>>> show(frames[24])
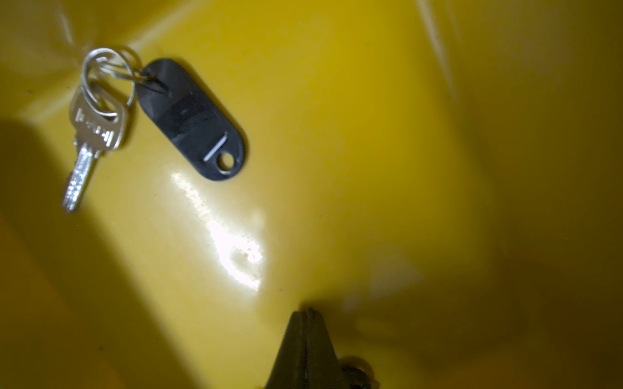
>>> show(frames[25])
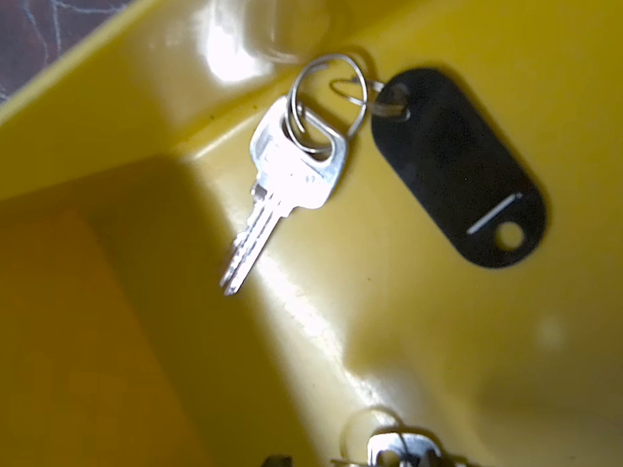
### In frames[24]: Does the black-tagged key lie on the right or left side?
left

